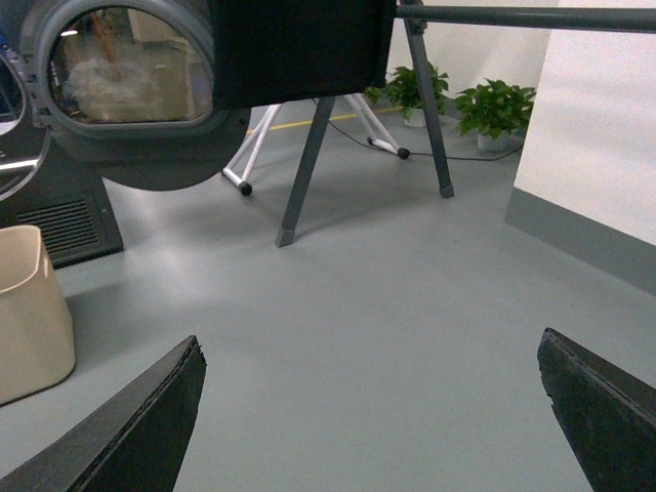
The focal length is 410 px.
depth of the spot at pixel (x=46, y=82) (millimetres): 838
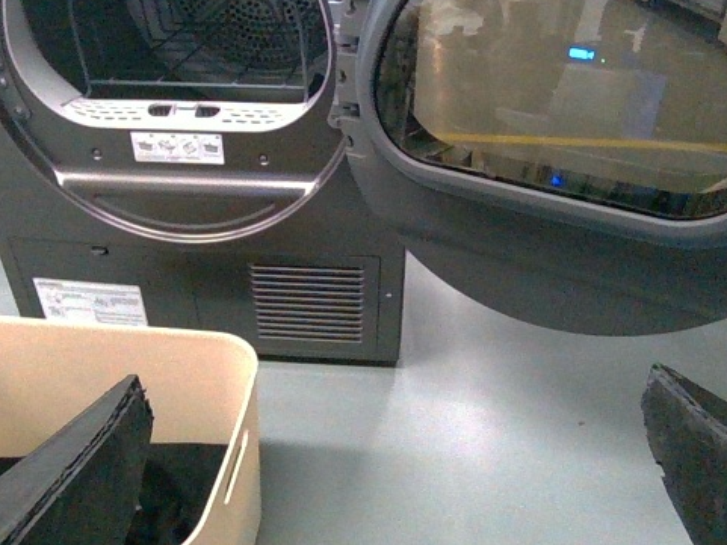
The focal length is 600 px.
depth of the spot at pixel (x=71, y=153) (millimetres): 759
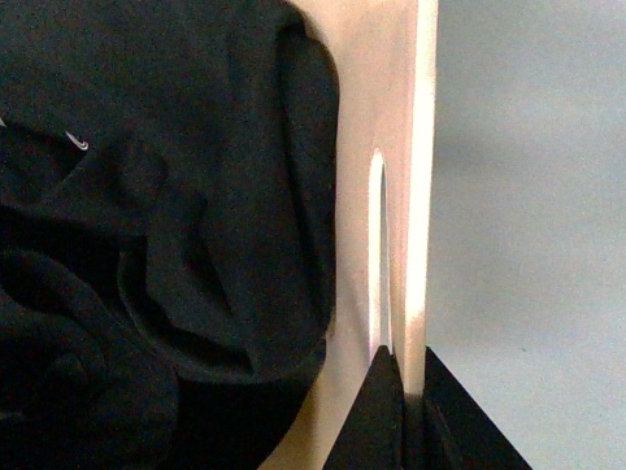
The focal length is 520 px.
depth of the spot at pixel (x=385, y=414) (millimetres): 76
